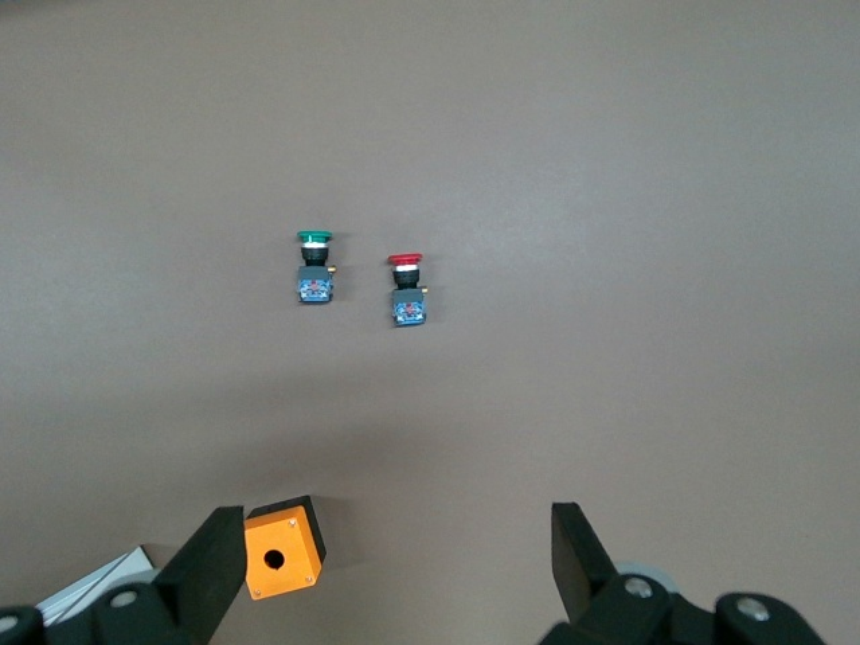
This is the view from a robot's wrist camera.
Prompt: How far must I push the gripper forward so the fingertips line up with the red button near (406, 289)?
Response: The gripper's remaining advance to be level with the red button near (406, 289) is 41.4 centimetres.

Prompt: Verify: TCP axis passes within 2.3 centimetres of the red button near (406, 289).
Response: no

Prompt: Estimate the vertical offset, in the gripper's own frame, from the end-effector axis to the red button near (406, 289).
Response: The TCP, moving up or down in the gripper frame to center on the red button near (406, 289), needs to go 5.0 centimetres up.

